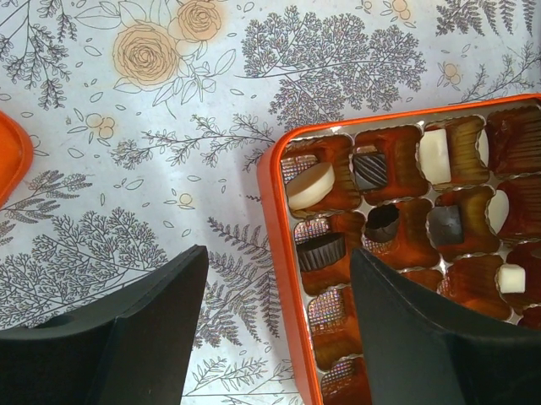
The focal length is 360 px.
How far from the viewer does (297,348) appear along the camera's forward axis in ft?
0.690

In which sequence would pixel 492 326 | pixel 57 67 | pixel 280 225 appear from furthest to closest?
1. pixel 57 67
2. pixel 280 225
3. pixel 492 326

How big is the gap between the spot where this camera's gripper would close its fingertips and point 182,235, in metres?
0.102

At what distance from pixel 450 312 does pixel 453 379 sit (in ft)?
0.072

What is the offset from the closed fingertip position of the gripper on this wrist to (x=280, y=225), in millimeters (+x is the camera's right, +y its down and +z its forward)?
(2, -8, 44)

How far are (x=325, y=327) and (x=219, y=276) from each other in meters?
0.080

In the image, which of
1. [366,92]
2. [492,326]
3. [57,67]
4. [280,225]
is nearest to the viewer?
[492,326]

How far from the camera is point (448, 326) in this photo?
0.068 metres

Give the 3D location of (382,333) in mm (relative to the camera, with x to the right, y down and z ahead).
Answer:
(32, 37, 100)

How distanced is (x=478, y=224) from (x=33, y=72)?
293mm

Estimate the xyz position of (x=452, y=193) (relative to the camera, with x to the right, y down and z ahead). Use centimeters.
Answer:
(12.5, -0.6, 24.5)

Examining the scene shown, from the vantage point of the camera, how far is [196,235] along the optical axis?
0.766 ft

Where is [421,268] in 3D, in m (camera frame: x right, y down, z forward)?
(0.102, 0.045, 0.242)

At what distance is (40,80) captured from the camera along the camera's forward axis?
0.716ft

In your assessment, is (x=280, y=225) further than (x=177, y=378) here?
Yes

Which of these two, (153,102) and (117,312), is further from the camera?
(153,102)

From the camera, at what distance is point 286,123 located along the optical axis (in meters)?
0.243

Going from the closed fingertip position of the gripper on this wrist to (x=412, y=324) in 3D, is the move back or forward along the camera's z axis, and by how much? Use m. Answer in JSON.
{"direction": "back", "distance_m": 0.071}

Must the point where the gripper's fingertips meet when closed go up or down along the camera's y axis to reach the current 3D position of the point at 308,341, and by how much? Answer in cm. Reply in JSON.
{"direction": "down", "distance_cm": 5.5}

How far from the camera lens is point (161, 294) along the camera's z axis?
9.5cm

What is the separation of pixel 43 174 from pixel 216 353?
6.04 inches

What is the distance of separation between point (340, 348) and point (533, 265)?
14.1 cm

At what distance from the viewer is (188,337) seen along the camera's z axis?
0.120m

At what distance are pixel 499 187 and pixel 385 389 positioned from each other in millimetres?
206

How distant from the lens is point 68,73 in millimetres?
221

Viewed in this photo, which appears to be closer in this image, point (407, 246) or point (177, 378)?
point (177, 378)

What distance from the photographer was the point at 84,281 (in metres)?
0.223
